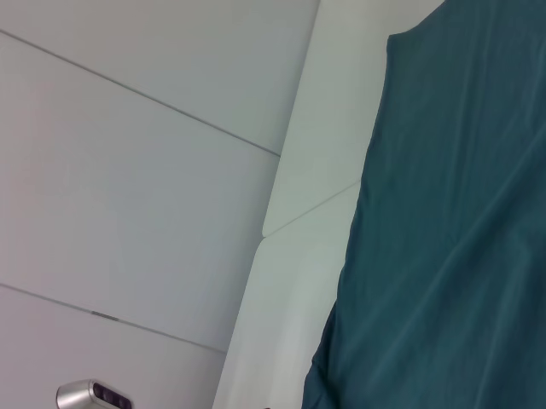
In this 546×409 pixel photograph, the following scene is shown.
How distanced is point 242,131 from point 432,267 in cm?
65.3

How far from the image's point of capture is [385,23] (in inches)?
29.40

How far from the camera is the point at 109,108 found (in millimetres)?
939

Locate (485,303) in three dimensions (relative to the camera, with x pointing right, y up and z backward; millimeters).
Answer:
(144, -68, -363)

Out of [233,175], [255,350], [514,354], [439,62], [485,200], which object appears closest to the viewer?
[514,354]

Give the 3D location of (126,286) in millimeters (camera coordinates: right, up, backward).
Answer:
(-255, -135, -877)

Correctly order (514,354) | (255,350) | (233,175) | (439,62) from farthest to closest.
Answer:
(233,175)
(255,350)
(439,62)
(514,354)

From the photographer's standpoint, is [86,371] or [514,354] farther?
[86,371]

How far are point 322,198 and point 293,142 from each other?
0.818ft

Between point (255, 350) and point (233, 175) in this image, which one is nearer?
point (255, 350)

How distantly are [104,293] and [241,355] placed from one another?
0.26 meters

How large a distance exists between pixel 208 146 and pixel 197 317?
1.047ft

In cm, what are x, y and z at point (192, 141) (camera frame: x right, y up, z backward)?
(-16.2, 12.5, -97.9)

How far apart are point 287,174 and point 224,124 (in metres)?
0.19

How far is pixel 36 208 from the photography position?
0.86 m

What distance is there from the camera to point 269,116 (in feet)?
3.44

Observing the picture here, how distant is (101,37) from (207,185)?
335 millimetres

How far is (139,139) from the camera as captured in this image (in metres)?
0.94

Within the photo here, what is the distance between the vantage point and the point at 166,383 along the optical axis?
863 mm

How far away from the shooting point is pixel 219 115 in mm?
1011

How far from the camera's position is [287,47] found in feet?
3.63

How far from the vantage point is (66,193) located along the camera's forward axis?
2.882ft

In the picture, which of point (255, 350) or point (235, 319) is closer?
point (255, 350)
